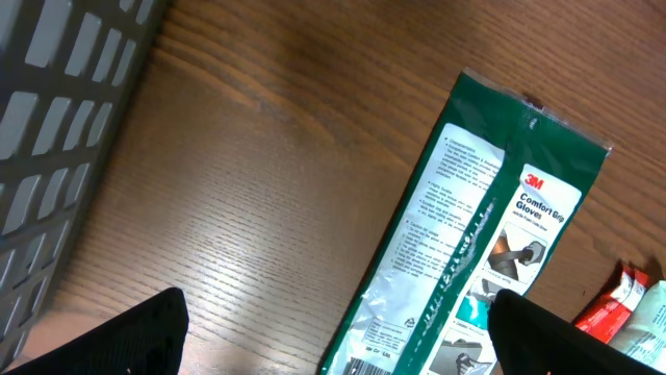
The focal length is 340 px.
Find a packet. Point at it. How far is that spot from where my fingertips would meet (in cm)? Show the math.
Where the fingertips would meet: at (332, 308), depth ≈ 9.5 cm
Packet: at (503, 177), depth ≈ 25.5 cm
Forward = object depth − fingertip depth = 25.5 − 9.5 = 16.0 cm
Right of the fingertips ≈ 12.7 cm
Down from the fingertips ≈ -4.2 cm
Total distance = √(forward² + right² + down²) = √(16.0² + 12.7² + (-4.2)²) = 20.9 cm
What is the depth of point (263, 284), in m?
0.261
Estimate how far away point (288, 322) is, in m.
0.268
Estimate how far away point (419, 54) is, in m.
0.250
